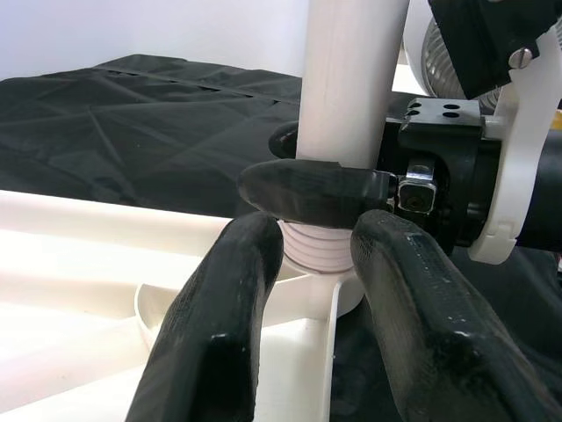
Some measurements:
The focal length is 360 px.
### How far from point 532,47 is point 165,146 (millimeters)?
Just about 331 mm.

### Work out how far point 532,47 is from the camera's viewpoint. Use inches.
Its depth is about 3.8 in.

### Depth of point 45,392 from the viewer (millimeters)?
About 159 mm from the camera.

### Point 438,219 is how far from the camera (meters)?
Maybe 0.134 m.

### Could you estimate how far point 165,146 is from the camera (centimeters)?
Looks like 36.7 cm.

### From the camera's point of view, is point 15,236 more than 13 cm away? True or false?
true

